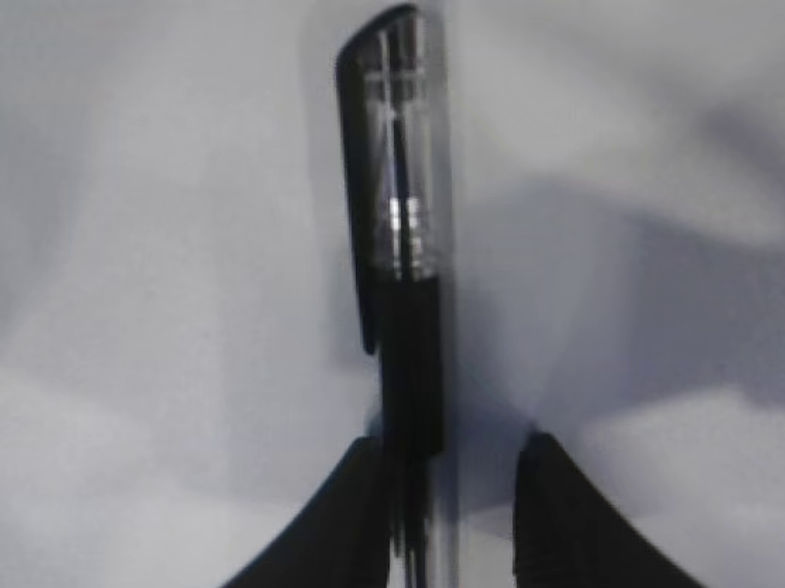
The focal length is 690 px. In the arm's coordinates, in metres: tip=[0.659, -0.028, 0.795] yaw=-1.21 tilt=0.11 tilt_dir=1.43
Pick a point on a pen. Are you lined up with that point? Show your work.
Pen: pixel (411, 325)
Where the gripper would land: (447, 457)
Gap right in the image ~ -0.006 m
Gap up in the image ~ 0.028 m
Image right, in the arm's axes = (cos(yaw), sin(yaw)) = (cos(-1.21), sin(-1.21)) = (0.353, -0.936)
Image up, in the arm's axes = (-sin(yaw), cos(yaw)) = (0.936, 0.353)
Move = gap right * image right + gap up * image up = -0.006 * (0.353, -0.936) + 0.028 * (0.936, 0.353) = (0.024, 0.015) m
Goal = tip + move = (0.659, -0.028) + (0.024, 0.015) = (0.683, -0.013) m
Distance to move = sqrt(0.024**2 + 0.015**2) = 0.028 m
Lined up (within 0.02 m)? 0.028 >= 0.02, so no
